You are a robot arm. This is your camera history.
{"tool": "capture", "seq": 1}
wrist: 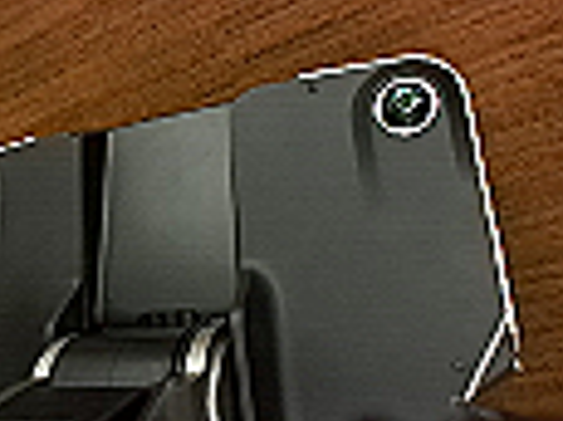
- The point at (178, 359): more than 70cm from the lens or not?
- no
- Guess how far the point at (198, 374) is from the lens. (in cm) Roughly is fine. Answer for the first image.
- 35cm
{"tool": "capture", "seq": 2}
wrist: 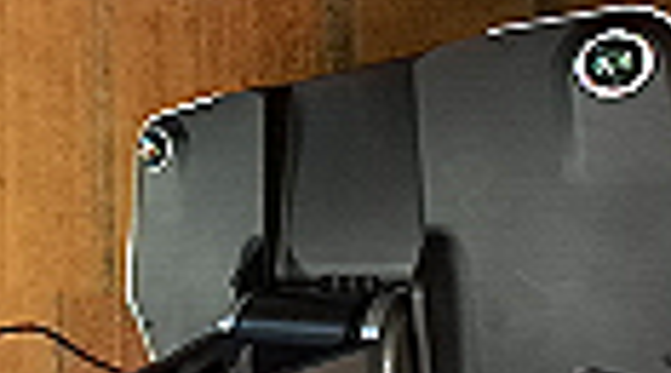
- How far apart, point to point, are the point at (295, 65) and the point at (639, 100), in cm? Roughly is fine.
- 60cm
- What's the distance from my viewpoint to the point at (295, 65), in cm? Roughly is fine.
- 89cm
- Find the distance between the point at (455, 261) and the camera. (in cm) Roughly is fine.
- 46cm
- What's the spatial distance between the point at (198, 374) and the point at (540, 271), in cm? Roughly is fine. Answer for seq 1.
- 50cm
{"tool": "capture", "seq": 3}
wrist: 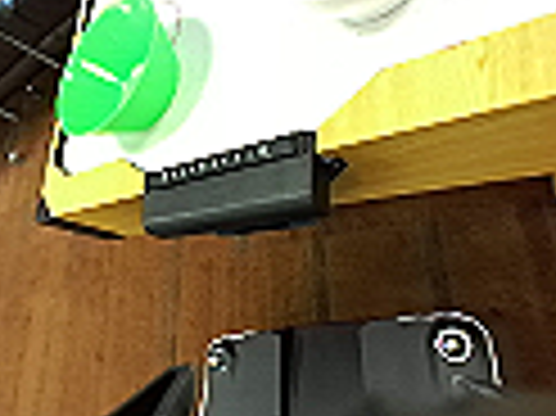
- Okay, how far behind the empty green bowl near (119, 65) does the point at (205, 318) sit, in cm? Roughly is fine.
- 82cm
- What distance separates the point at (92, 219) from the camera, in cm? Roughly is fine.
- 61cm
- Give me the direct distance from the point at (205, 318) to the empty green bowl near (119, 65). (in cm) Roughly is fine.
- 102cm
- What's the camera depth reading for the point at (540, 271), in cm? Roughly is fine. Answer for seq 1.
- 63cm
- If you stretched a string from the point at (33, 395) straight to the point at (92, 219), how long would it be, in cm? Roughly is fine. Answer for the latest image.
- 185cm
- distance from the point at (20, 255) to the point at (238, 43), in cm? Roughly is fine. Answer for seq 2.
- 85cm
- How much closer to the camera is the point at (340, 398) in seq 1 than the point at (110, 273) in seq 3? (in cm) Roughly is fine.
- 145cm
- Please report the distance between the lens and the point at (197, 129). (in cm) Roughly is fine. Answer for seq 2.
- 64cm
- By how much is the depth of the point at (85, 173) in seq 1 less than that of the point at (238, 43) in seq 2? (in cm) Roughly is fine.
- 46cm
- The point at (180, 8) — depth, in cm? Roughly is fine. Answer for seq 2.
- 103cm
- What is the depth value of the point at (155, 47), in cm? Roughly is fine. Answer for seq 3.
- 47cm
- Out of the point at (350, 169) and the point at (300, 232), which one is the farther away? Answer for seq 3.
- the point at (300, 232)
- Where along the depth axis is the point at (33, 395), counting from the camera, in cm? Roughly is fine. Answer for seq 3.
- 195cm
